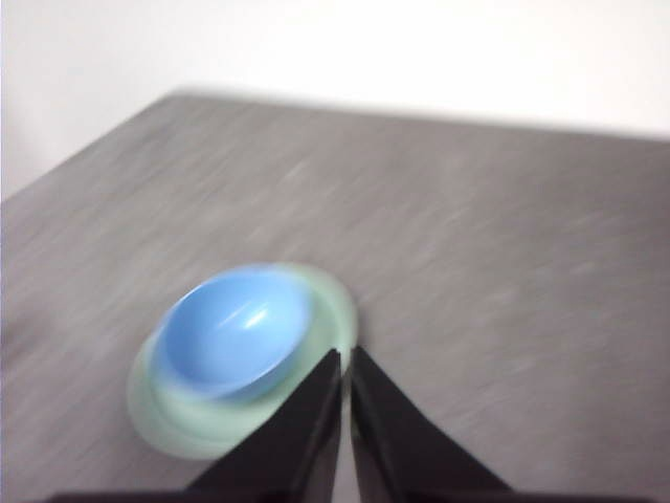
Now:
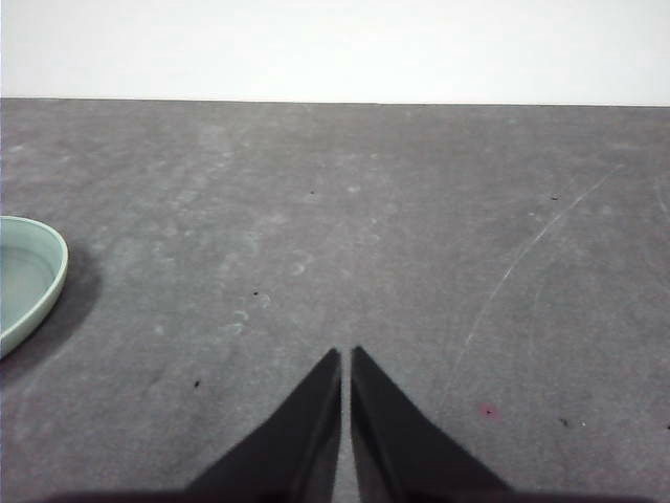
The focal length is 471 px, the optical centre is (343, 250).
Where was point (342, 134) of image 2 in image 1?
[579, 183]
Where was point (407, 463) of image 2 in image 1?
on the gripper
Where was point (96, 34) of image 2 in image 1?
[355, 59]
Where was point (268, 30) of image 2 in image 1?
[516, 62]
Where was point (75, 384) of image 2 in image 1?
hidden
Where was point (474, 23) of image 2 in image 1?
out of view
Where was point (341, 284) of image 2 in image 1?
[567, 390]
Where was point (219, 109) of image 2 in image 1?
[454, 134]
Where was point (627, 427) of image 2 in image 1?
out of view
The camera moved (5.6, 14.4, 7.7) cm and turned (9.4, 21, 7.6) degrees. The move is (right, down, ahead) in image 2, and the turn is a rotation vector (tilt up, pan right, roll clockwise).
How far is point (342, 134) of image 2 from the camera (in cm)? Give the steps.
Match in image 1: (579, 183)
Lens distortion: small
Without the rotation = (579, 183) rotated by (-9.4, -21, -7.6) degrees = (383, 248)
Shift in y = 248 - 134 = 114 px
Pixels from centre = 248 - 250 = -2 px
Depth = (focal length × move down - pixels from centre × move ahead) / shift = (471 × 14.4 - (-2) × 7.7) / 114 = (6782.4 - (-15.4)) / 114 = 6797.8 / 114 = 59.6 cm
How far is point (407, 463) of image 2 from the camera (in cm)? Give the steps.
Match in image 1: it moves with the camera, so can't triangulate
Estimated depth ≈ 7.2 cm
